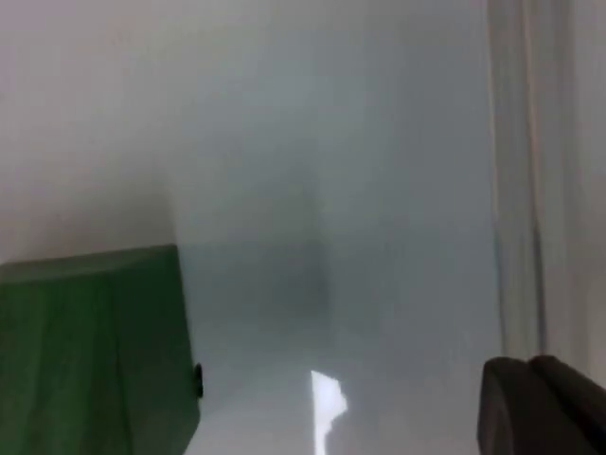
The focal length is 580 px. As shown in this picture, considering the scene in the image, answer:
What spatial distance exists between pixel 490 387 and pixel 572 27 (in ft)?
0.32

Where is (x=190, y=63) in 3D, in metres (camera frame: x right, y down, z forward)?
(-0.029, -0.048, 0.154)

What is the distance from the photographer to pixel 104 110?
0.511 feet

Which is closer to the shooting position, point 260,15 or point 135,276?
point 135,276

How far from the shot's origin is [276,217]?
155mm

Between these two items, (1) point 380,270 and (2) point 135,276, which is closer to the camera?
(2) point 135,276

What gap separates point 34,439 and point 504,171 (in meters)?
0.12

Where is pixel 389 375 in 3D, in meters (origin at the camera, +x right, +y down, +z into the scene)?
(0.024, 0.036, 0.156)

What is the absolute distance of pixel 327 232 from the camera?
0.15 meters

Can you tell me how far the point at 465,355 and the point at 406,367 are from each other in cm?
1.6

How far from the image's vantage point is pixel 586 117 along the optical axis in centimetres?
15.2

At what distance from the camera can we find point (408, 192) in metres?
0.15

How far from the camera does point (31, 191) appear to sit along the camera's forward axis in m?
0.16

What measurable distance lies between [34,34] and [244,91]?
0.06 m

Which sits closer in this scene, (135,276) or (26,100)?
(135,276)

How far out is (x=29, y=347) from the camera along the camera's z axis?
10.6 cm

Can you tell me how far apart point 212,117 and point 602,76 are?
4.02 inches

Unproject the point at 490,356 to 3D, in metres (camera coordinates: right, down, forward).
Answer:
(0.050, 0.030, 0.154)

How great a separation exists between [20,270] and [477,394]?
119 mm

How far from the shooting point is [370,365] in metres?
0.16

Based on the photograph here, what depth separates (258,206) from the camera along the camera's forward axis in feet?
0.51
